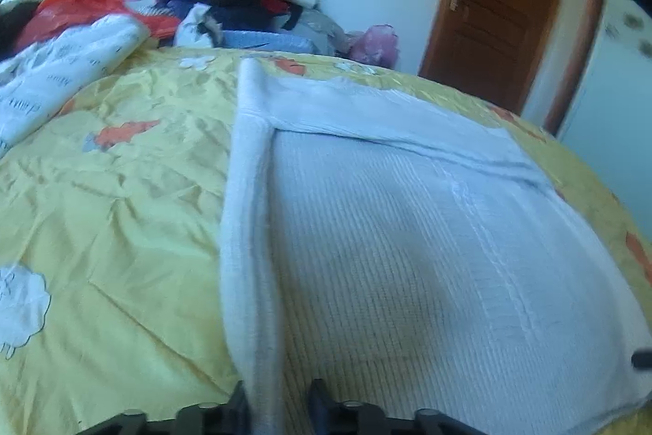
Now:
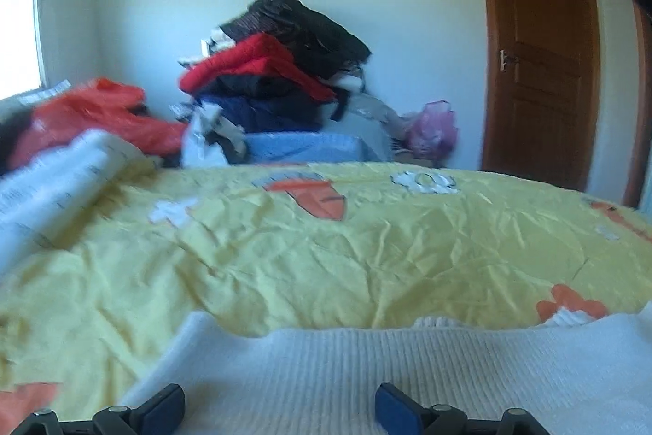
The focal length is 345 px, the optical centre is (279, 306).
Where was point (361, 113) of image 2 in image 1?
[311, 26]
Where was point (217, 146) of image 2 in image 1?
[206, 35]
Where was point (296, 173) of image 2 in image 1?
[268, 54]
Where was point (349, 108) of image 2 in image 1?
[301, 21]
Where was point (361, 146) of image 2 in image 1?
[312, 47]
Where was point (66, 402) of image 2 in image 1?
[170, 121]
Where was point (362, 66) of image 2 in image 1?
out of view
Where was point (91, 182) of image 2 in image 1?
[131, 43]
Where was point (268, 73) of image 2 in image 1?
out of view
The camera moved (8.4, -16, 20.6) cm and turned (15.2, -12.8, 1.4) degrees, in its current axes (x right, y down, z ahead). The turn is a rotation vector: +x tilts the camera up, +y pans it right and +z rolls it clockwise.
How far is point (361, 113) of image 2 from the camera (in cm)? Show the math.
Match in image 1: (311, 26)
Lens distortion: too large to triangulate
Depth by eye ≈ 142.7 cm
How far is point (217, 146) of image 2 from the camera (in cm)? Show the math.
Match in image 1: (206, 35)
Lens distortion: too large to triangulate
Depth by eye ≈ 57.3 cm
